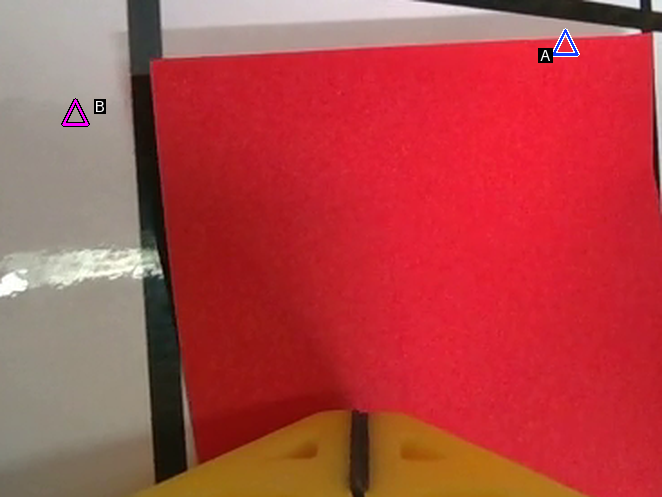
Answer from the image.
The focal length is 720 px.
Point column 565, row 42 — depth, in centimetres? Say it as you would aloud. Twelve centimetres.
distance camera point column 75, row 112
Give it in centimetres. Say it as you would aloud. Eight centimetres.
